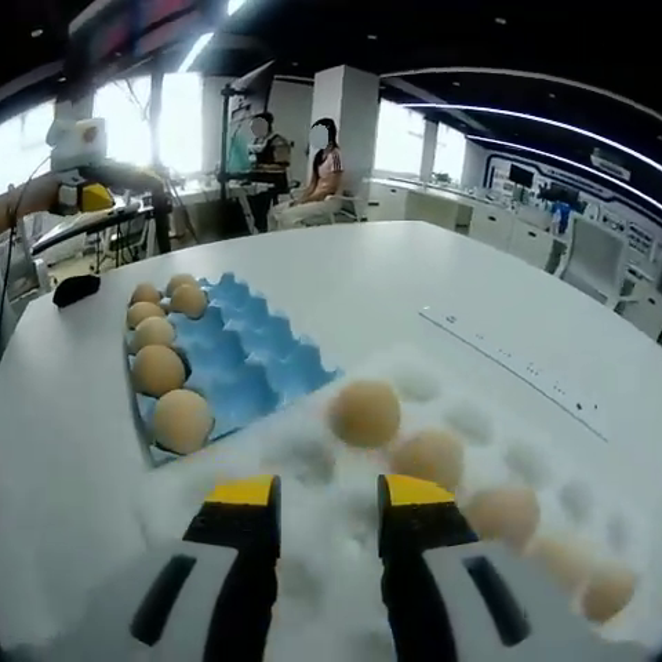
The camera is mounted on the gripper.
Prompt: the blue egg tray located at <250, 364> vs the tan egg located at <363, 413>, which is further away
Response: The blue egg tray.

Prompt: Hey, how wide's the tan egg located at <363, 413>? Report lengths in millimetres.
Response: Around 42 millimetres.

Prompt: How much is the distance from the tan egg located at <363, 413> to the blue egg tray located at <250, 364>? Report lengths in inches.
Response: Around 3.7 inches.

